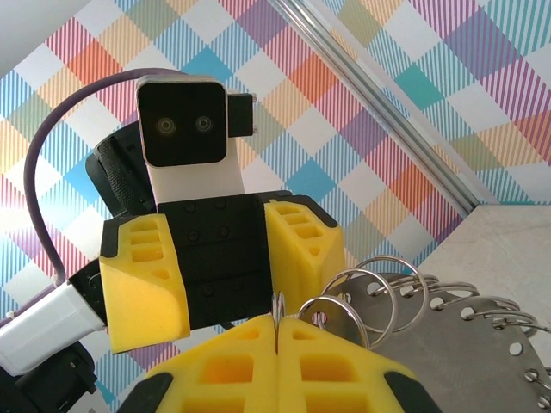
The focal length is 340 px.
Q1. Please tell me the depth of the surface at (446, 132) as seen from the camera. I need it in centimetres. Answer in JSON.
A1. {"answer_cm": 70.3}

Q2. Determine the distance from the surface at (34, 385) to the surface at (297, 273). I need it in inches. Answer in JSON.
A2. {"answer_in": 15.6}

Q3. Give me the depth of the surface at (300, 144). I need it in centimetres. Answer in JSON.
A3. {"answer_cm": 78.7}

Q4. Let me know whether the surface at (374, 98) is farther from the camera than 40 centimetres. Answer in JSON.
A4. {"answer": true}

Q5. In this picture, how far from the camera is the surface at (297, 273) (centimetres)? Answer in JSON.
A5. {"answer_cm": 13.6}

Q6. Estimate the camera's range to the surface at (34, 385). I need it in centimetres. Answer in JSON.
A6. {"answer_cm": 36.9}

